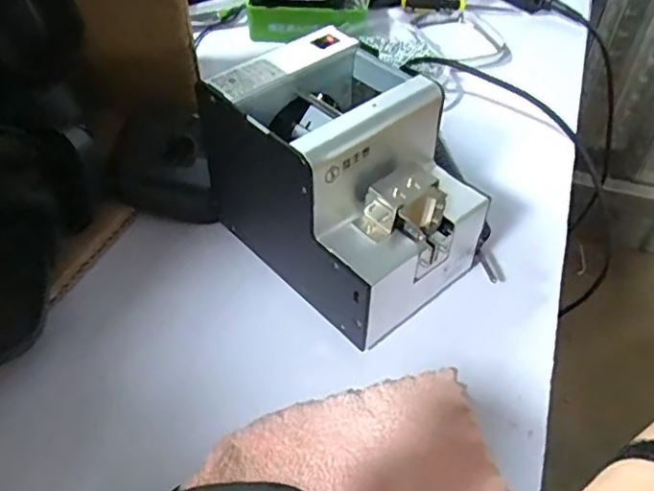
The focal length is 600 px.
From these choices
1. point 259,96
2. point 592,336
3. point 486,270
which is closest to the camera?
point 259,96

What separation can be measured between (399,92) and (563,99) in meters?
0.57

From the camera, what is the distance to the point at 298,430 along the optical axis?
0.38 m

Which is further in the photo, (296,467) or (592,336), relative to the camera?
(592,336)

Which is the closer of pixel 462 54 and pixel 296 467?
pixel 296 467

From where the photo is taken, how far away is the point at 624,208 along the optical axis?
4.195 ft

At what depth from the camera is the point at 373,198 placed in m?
0.40

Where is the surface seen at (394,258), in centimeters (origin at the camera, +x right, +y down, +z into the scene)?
(4.4, 0.8, 38.9)

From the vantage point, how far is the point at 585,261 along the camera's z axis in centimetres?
130.3

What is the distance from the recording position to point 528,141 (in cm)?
62.1

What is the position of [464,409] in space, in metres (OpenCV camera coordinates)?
(0.090, 0.108, 0.391)

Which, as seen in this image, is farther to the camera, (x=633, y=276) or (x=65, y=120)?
(x=633, y=276)

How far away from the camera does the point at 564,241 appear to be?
498 millimetres

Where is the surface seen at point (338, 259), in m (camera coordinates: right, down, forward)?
(0.007, 0.009, 0.388)

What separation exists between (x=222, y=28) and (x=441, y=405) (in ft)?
1.85

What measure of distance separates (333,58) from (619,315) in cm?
101.9

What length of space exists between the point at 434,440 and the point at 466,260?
5.96 inches

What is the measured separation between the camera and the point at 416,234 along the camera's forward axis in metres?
0.40

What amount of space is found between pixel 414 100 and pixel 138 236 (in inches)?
9.60

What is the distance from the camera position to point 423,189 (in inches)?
15.80

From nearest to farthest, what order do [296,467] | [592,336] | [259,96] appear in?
[296,467] < [259,96] < [592,336]

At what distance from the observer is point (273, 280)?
18.37 inches

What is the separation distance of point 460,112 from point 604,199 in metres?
0.77
